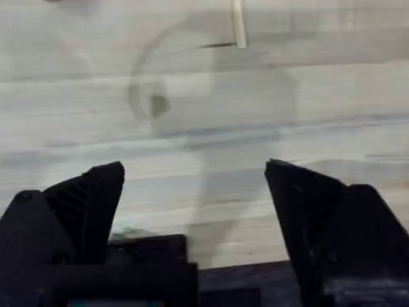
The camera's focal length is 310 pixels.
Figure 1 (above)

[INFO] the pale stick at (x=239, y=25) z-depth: 0.40 m
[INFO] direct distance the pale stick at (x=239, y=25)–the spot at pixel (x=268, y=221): 0.29 m
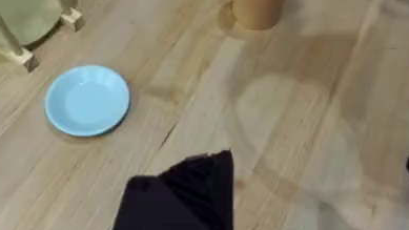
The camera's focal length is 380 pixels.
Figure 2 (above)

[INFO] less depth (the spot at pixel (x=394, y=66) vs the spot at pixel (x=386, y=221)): The spot at pixel (x=386, y=221)
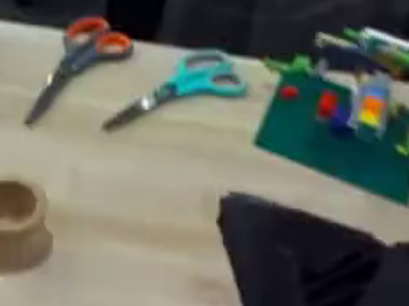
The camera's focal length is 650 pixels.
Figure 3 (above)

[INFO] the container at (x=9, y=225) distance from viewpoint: 0.47 m
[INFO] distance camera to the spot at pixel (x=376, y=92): 0.68 m
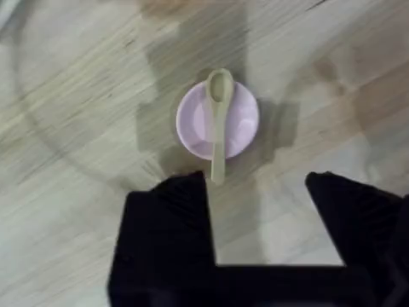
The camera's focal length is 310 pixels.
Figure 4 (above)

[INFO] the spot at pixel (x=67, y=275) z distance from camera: 0.34 m
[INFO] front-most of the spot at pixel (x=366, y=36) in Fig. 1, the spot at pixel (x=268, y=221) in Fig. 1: The spot at pixel (x=366, y=36) in Fig. 1
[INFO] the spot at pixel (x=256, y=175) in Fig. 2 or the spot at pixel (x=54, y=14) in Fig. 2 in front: The spot at pixel (x=256, y=175) in Fig. 2
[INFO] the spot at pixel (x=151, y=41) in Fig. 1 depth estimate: 0.39 m
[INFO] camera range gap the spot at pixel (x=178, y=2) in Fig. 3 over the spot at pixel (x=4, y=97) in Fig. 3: 1.71 m
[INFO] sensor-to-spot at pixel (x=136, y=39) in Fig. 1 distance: 0.39 m
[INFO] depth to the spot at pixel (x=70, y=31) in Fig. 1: 0.38 m
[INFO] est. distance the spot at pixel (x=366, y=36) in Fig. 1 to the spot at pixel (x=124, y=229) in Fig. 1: 0.44 m
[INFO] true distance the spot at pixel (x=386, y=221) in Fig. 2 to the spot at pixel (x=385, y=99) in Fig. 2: 0.14 m
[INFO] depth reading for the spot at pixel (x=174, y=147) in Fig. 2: 0.37 m
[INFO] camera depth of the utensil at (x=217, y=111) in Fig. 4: 0.28 m
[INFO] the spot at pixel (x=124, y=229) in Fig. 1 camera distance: 0.46 m
